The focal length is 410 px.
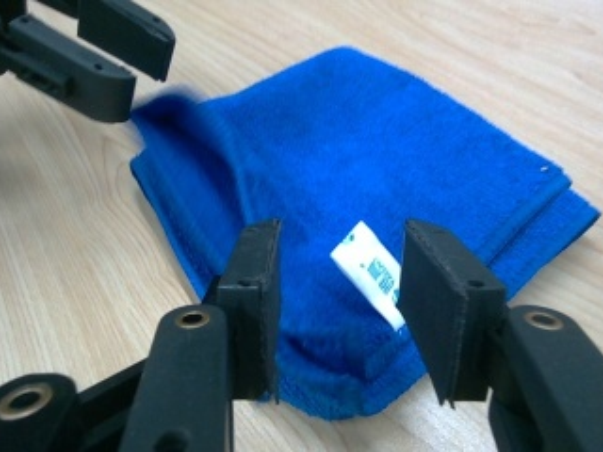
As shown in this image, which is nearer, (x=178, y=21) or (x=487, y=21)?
(x=487, y=21)

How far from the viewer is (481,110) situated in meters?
0.22

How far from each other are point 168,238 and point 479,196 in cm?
13.1

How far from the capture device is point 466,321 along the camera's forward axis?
7.0cm

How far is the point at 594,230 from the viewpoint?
168 mm

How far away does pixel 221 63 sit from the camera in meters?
0.28

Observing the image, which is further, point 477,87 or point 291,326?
point 477,87

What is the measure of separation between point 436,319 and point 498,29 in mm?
272

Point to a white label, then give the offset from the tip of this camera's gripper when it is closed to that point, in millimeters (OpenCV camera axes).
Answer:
[370,272], offset (12, 9, 21)

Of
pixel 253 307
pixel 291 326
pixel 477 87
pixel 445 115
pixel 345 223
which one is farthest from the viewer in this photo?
pixel 477 87

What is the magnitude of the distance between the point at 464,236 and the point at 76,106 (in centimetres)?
15.3

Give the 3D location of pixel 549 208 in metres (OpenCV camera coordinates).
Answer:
(0.094, -0.007, 0.154)

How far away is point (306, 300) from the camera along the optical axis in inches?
5.80

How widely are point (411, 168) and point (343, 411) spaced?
10.5cm

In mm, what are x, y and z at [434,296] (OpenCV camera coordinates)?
(26, 14, 80)

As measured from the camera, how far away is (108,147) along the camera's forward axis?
0.781 feet

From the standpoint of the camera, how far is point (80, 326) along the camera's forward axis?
166mm

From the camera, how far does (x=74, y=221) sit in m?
0.20
